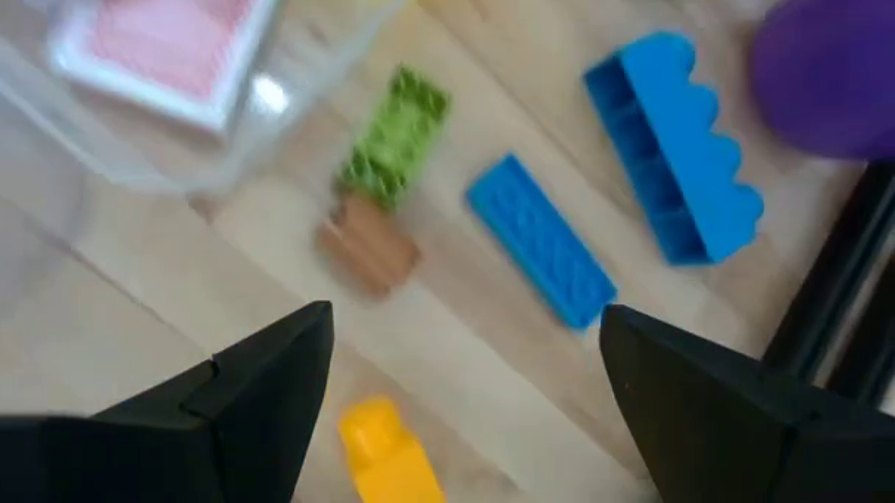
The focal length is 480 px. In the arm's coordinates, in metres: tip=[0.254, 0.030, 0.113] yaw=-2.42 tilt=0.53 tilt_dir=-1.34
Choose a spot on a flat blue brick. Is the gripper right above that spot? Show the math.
Flat blue brick: at (539, 240)
Going straight down, the gripper lands at: (374, 304)
Offset right in the image ≈ 0.086 m
Offset up in the image ≈ 0.034 m
Image right, in the arm's axes = (cos(yaw), sin(yaw)) = (cos(-2.42), sin(-2.42)) = (-0.751, -0.661)
Image up, in the arm's axes = (-sin(yaw), cos(yaw)) = (0.661, -0.751)
Move = offset right × image right + offset up × image up = 0.086 × (-0.751, -0.661) + 0.034 × (0.661, -0.751) = (-0.042, -0.082) m
New position = tip + move = (0.254, 0.030) + (-0.042, -0.082) = (0.212, -0.052) m
Length of the move = √((-0.042)² + (-0.082)²) = 0.092 m
Lined up (within 0.02 m)? 0.092 ≥ 0.02, so no
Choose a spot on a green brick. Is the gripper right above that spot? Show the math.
Green brick: at (392, 138)
Going straight down, the gripper lands at: (374, 304)
Offset right in the image ≈ 0.004 m
Offset up in the image ≈ 0.078 m
Image right, in the arm's axes = (cos(yaw), sin(yaw)) = (cos(-2.42), sin(-2.42)) = (-0.751, -0.661)
Image up, in the arm's axes = (-sin(yaw), cos(yaw)) = (0.661, -0.751)
Move = offset right × image right + offset up × image up = 0.004 × (-0.751, -0.661) + 0.078 × (0.661, -0.751) = (0.049, -0.061) m
New position = tip + move = (0.254, 0.030) + (0.049, -0.061) = (0.303, -0.031) m
Length of the move = √(0.049² + (-0.061)²) = 0.078 m
Lined up (within 0.02 m)? 0.078 ≥ 0.02, so no
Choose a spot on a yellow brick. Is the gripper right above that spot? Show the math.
Yellow brick: at (387, 450)
Going straight down, the gripper lands at: (374, 304)
Offset right in the image ≈ 0.002 m
Offset up in the image ≈ -0.061 m
Image right, in the arm's axes = (cos(yaw), sin(yaw)) = (cos(-2.42), sin(-2.42)) = (-0.751, -0.661)
Image up, in the arm's axes = (-sin(yaw), cos(yaw)) = (0.661, -0.751)
Move = offset right × image right + offset up × image up = 0.002 × (-0.751, -0.661) + (-0.061) × (0.661, -0.751) = (-0.042, 0.044) m
New position = tip + move = (0.254, 0.030) + (-0.042, 0.044) = (0.212, 0.074) m
Length of the move = √((-0.042)² + 0.044²) = 0.061 m
Lined up (within 0.02 m)? 0.061 ≥ 0.02, so no
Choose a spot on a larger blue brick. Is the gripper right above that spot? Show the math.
Larger blue brick: at (673, 141)
Going straight down, the gripper lands at: (374, 304)
Offset right in the image ≈ 0.158 m
Offset up in the image ≈ 0.089 m
Image right, in the arm's axes = (cos(yaw), sin(yaw)) = (cos(-2.42), sin(-2.42)) = (-0.751, -0.661)
Image up, in the arm's axes = (-sin(yaw), cos(yaw)) = (0.661, -0.751)
Move = offset right × image right + offset up × image up = 0.158 × (-0.751, -0.661) + 0.089 × (0.661, -0.751) = (-0.060, -0.171) m
New position = tip + move = (0.254, 0.030) + (-0.060, -0.171) = (0.194, -0.141) m
Length of the move = √((-0.060)² + (-0.171)²) = 0.181 m
Lined up (within 0.02 m)? 0.181 ≥ 0.02, so no
